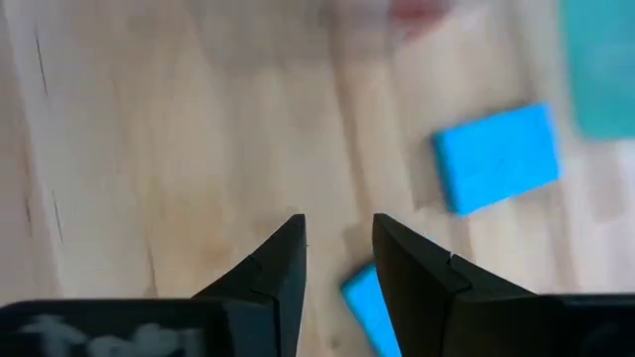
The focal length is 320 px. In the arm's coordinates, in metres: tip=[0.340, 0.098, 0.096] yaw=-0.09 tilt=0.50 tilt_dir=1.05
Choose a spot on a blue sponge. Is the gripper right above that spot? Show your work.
Blue sponge: at (497, 158)
Spot straight below the gripper: (296, 218)
Error right in the picture: about 0.150 m
Error up in the picture: about 0.044 m
Picture right, in the arm's axes = (cos(yaw), sin(yaw)) = (cos(-0.09), sin(-0.09)) = (0.996, -0.090)
Picture up, in the arm's axes = (-sin(yaw), cos(yaw)) = (0.090, 0.996)
Move = error right * picture right + error up * picture up = 0.150 * (0.996, -0.090) + 0.044 * (0.090, 0.996) = (0.153, 0.030) m
New position = tip + move = (0.340, 0.098) + (0.153, 0.030) = (0.493, 0.128) m
Distance to move = sqrt(0.153^2 + 0.030^2) = 0.156 m
Lined up (within 0.02 m)? 0.156 >= 0.02, so no
